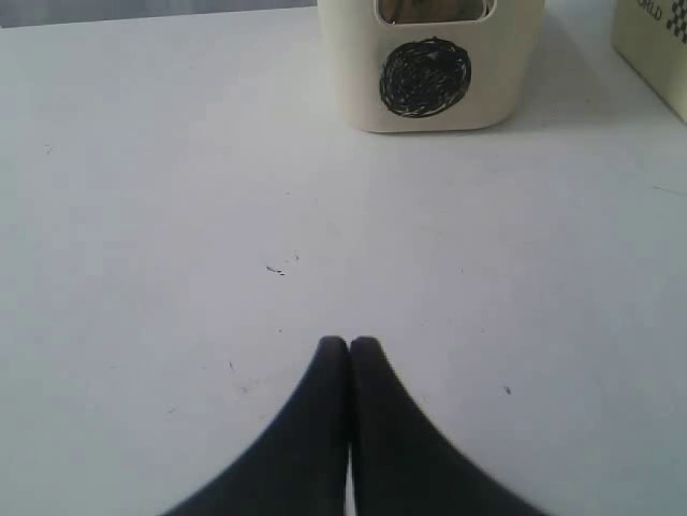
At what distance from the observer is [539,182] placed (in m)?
0.35

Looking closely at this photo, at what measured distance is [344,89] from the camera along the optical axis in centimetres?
38.6

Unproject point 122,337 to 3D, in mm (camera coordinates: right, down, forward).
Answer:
(-112, 53, 273)

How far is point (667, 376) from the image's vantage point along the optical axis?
0.787ft

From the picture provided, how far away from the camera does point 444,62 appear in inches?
13.96

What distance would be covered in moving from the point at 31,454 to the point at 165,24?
0.50 m

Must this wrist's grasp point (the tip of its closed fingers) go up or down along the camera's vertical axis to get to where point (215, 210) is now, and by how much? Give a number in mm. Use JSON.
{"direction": "up", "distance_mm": 48}

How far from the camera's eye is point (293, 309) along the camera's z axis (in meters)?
0.28

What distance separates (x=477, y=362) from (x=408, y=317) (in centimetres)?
4.1

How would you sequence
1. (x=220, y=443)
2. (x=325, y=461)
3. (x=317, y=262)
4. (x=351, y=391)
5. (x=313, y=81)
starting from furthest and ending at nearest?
(x=313, y=81), (x=317, y=262), (x=220, y=443), (x=351, y=391), (x=325, y=461)

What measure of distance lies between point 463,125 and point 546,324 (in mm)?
182

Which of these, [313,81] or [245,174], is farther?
[313,81]

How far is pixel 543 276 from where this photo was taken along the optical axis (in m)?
0.29

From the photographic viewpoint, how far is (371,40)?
34.4 cm

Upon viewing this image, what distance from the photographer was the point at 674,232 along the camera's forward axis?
1.023 feet

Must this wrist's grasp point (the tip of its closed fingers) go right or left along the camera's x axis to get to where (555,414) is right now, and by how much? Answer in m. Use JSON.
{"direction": "right", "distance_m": 0.090}

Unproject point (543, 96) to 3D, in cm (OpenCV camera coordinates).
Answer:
(16.7, -11.4, 44.1)

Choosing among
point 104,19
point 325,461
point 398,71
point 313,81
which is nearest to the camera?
point 325,461

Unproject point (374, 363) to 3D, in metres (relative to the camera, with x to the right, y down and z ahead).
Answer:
(0.006, 0.025, 0.103)

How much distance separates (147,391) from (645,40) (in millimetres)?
421

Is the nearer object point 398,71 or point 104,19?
point 398,71

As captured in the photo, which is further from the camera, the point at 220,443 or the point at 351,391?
the point at 220,443

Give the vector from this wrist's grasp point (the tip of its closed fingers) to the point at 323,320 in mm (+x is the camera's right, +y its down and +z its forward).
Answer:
(-11, 13, 154)

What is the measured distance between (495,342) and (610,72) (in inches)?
12.71

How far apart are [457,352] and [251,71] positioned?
0.35 meters

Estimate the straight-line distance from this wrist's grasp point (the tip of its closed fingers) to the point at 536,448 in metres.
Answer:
0.14

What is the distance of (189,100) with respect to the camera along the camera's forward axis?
46.3 cm
